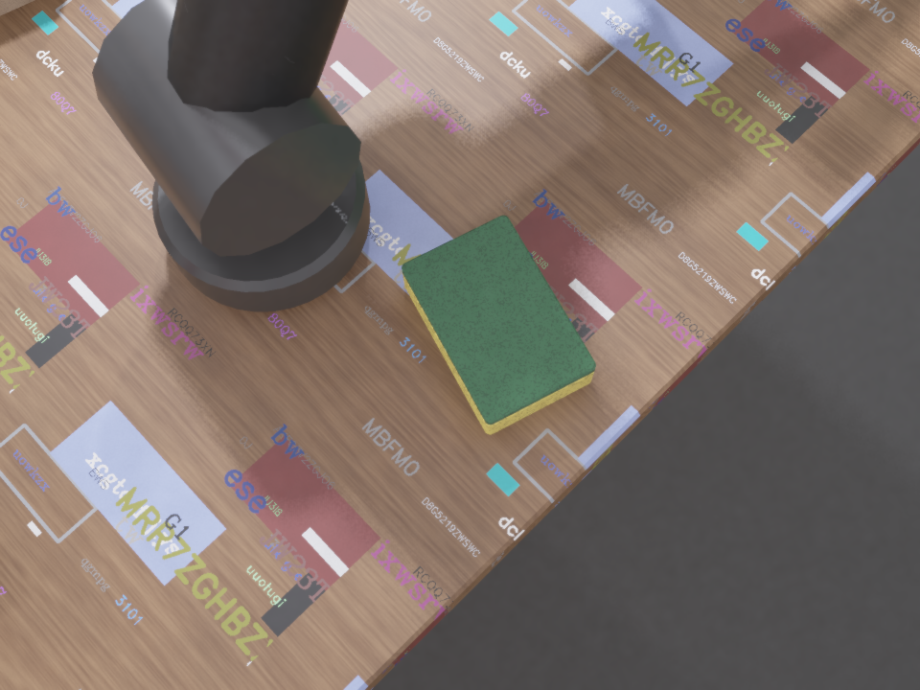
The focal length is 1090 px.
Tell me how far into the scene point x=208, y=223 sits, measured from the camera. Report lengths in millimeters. 444
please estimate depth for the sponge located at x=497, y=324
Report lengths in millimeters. 521
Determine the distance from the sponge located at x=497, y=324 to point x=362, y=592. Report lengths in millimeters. 140
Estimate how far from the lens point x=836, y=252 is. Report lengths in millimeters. 1282
